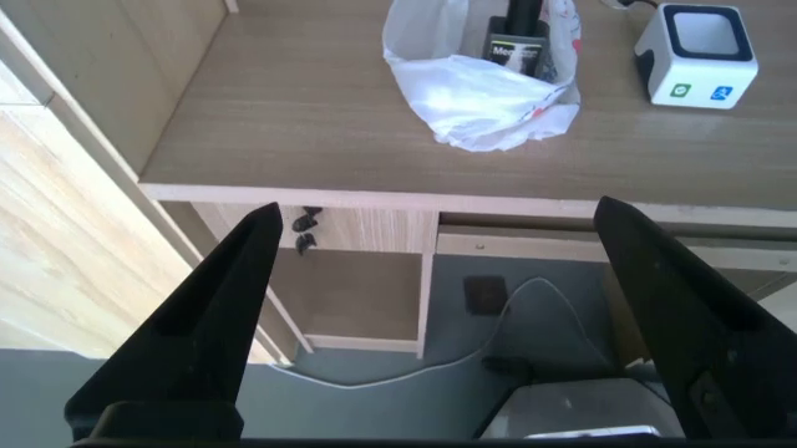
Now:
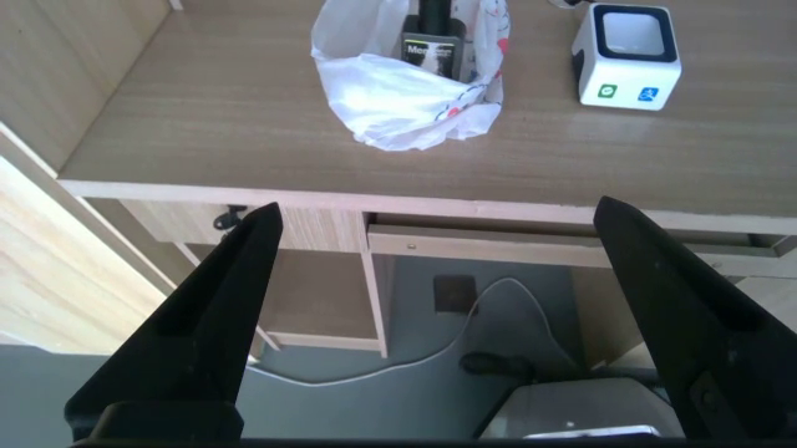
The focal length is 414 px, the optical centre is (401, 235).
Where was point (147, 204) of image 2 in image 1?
[219, 207]
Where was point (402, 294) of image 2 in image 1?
[434, 295]
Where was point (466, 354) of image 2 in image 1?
[497, 354]
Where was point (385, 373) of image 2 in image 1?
[420, 375]
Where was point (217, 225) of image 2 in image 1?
[295, 228]
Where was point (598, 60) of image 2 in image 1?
[674, 60]
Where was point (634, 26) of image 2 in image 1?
[705, 26]
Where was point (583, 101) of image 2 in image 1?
[654, 100]
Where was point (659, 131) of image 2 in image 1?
[731, 129]
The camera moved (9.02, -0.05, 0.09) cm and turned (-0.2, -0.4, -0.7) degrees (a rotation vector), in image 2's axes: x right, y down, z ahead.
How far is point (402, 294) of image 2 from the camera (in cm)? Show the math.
Match in image 1: (434, 295)
Lens distortion: small
Without the rotation = (434, 295) rotated by (0.2, 0.4, 0.7) degrees = (436, 294)
Disparity in x = 436 - 402 = 34 px
Pixels from centre = 436 - 401 = 35 px
Depth = (focal length * move right - pixels from centre * move ahead) / disparity = (414 * 9.02 - 35 * 0.09) / 34 = (3734.28 - 3.15) / 34 = 3731.13 / 34 = 109.7 cm
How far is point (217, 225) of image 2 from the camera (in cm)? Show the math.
Match in image 1: (295, 228)
Lens distortion: small
Without the rotation = (295, 228) rotated by (0.2, 0.4, 0.7) degrees = (298, 225)
Disparity in x = 298 - 217 = 81 px
Pixels from centre = 298 - 401 = -103 px
Depth = (focal length * move right - pixels from centre * move ahead) / disparity = (414 * 9.02 - (-103) * 0.09) / 81 = (3734.28 - (-9.27)) / 81 = 3743.55 / 81 = 46.2 cm
